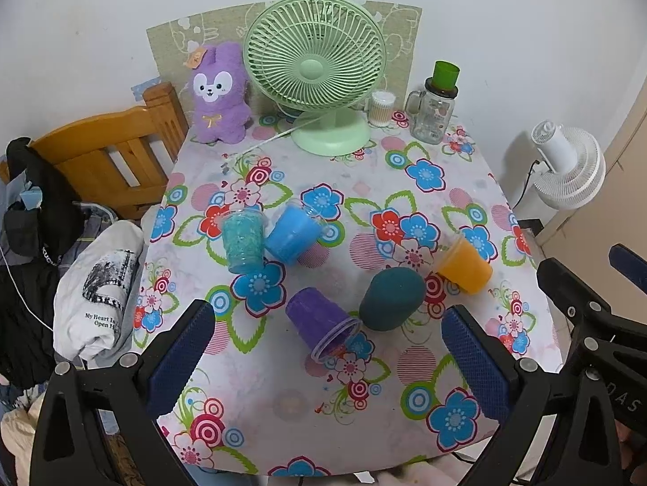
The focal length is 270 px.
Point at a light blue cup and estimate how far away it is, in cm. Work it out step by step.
Location: (295, 234)
Endpoints: (275, 257), (309, 214)
Size in pixels = √((309 - 275)² + (257 - 214)²) = 55 px
True size ≈ 7.6 cm
Depth = focal length × true size / size in pixels = 270 × 7.6 / 55 = 37.3 cm
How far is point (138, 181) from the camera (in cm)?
70.9
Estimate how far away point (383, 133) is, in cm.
59.3
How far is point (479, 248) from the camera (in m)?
0.43
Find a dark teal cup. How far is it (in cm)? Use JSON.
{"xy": [391, 298], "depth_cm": 27.7}
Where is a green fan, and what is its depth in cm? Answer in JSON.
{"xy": [317, 63], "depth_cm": 33.9}
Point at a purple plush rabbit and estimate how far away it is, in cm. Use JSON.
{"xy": [218, 95], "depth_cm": 48.3}
